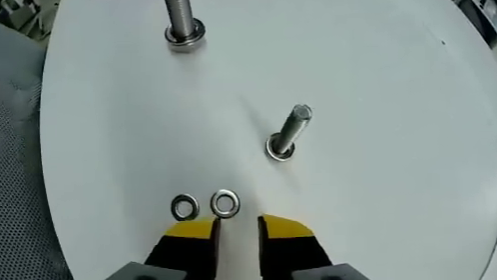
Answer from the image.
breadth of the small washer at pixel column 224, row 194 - 19 mm
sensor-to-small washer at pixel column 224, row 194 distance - 133 mm
